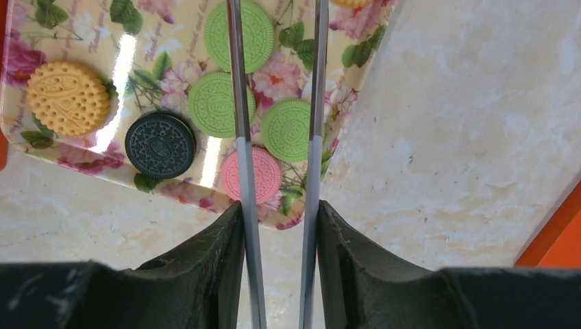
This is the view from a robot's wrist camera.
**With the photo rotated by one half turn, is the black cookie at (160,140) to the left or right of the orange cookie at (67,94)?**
left

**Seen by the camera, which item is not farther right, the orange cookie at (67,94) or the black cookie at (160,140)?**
the orange cookie

